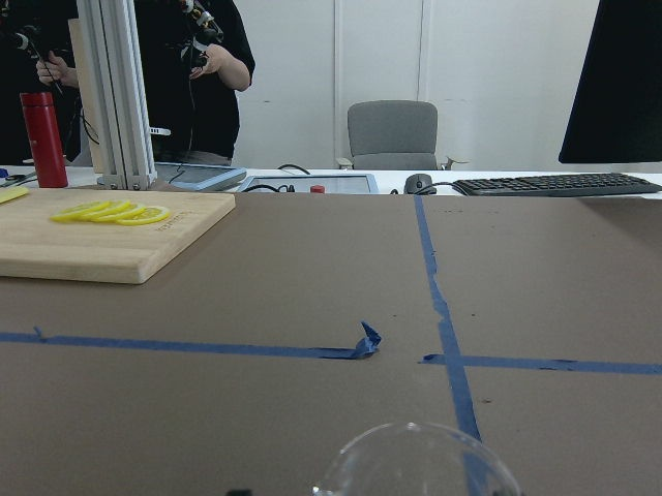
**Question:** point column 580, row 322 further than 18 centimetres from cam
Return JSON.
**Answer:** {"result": true}

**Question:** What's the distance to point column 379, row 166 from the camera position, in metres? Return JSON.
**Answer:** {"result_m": 2.249}

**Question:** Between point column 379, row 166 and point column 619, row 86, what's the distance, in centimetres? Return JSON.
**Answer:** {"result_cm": 162.2}

